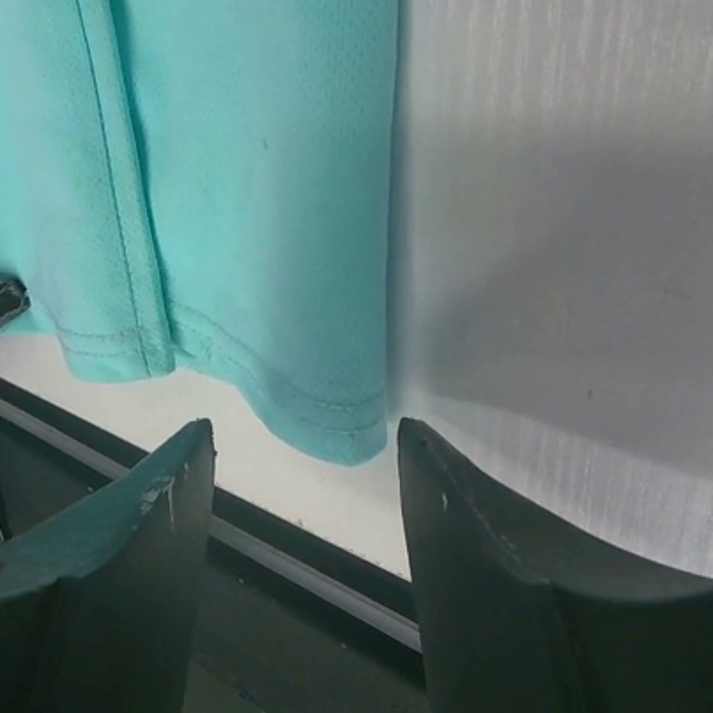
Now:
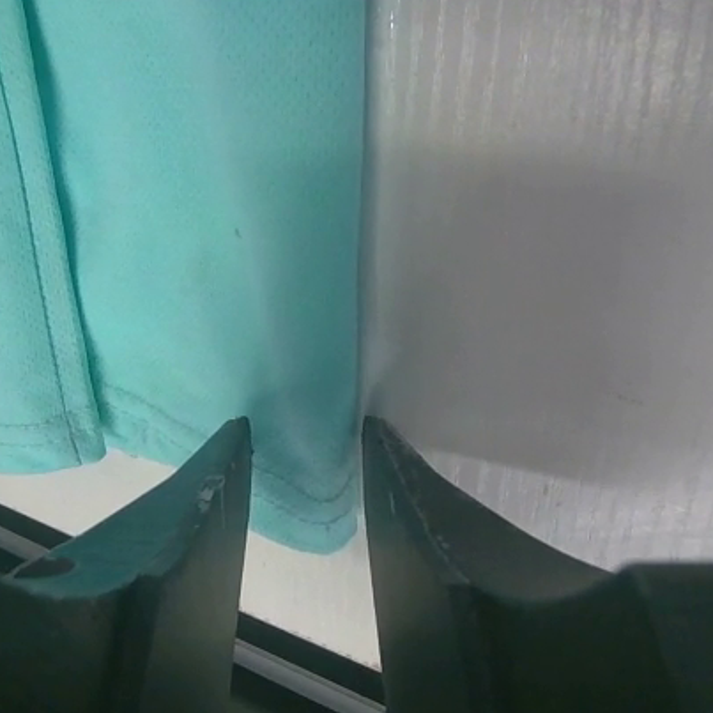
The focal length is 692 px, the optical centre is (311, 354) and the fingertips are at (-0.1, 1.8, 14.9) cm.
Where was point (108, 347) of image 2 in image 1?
[179, 267]
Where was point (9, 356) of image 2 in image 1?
[89, 271]
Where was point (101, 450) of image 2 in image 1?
[170, 365]
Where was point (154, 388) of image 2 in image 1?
[216, 305]
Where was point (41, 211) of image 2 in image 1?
[115, 135]
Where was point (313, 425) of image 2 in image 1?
[340, 332]
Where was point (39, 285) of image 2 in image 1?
[115, 206]
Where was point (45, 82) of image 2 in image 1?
[120, 11]
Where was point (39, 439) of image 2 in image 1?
[114, 350]
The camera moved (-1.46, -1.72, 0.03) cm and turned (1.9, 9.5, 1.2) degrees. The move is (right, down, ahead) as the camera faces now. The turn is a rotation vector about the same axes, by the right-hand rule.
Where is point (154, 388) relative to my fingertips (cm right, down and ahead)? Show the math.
Same point in image 1: (216, 305)
Lens distortion: small
With the camera's turn undone = (216, 305) rotated by (-1.9, -9.5, -1.2) degrees = (95, 330)
Parallax in x = 95 - 154 = -59 px
Pixels from centre = 95 - 311 = -216 px
Depth = (focal length * move right - pixels from centre * move ahead) / parallax = (692 * (-1.46) - (-216) * 0.03) / (-59) = (-1010.32 - (-6.48)) / (-59) = -1003.84 / (-59) = 17.0 cm
Right of the camera = (x - centre x) * depth / focal length = (154 - 311) * 17.0 / 692 = -3.9 cm
Down from the camera = (y - centre y) * depth / focal length = (388 - 354) * 17.0 / 692 = 0.8 cm
From the fingertips = (right, down, depth) - fingertips = (-3.9, 0.8, 17.0) - (-0.1, 1.8, 14.9) = (-3.8, -1.0, 2.1) cm
Between the fingers? no
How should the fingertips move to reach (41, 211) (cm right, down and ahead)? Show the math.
Same point in image 1: (115, 135)
Lens distortion: small
With the camera's turn undone = (115, 135) rotated by (-1.9, -9.5, -1.2) degrees = (-18, 152)
Parallax in x = -18 - 41 = -59 px
Pixels from centre = -18 - 311 = -329 px
Depth = (focal length * move right - pixels from centre * move ahead) / parallax = (692 * (-1.46) - (-329) * 0.03) / (-59) = (-1010.32 - (-9.87)) / (-59) = -1000.45 / (-59) = 17.0 cm
Right of the camera = (x - centre x) * depth / focal length = (41 - 311) * 17.0 / 692 = -6.6 cm
Down from the camera = (y - centre y) * depth / focal length = (211 - 354) * 17.0 / 692 = -3.5 cm
From the fingertips = (right, down, depth) - fingertips = (-6.6, -3.5, 17.0) - (-0.1, 1.8, 14.9) = (-6.5, -5.3, 2.1) cm
Between the fingers? no
